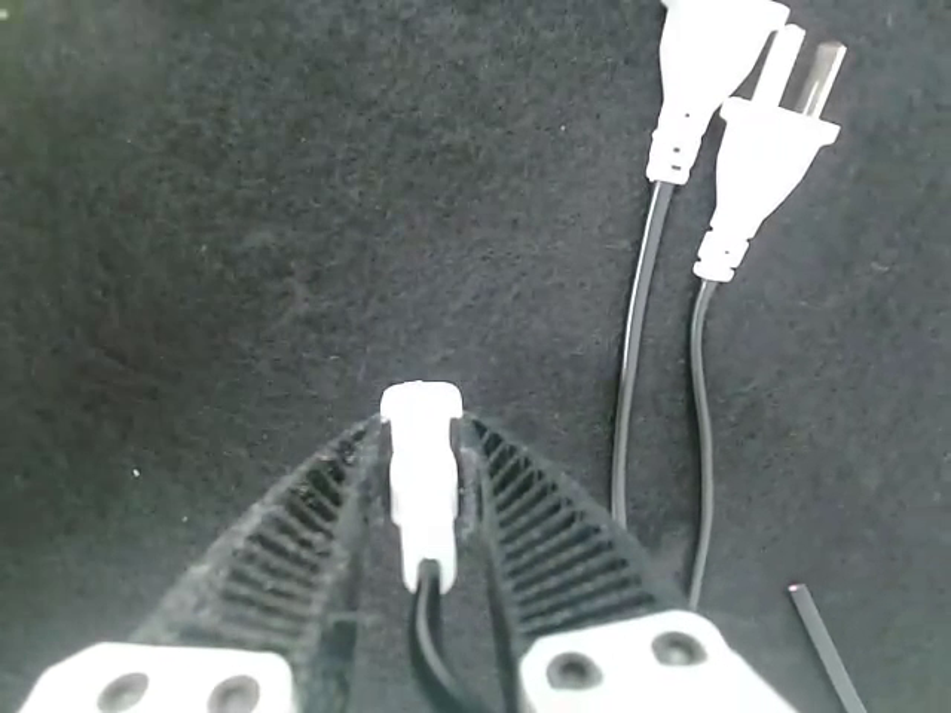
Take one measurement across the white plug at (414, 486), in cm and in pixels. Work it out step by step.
True size ~ 1.2 cm
Edge pixels: (390, 486), (456, 486)
Size in pixels = 456 - 390 = 66 px
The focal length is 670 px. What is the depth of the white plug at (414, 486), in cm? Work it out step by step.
Depth = focal length * true size / size in pixels = 670 * 1.2 / 66 = 12.2 cm
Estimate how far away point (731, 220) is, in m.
0.15
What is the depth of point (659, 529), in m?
0.18
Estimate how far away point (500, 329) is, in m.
0.16
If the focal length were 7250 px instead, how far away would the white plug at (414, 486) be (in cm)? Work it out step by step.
Depth = focal length * true size / size in pixels = 7250 * 1.2 / 66 = 131.8 cm
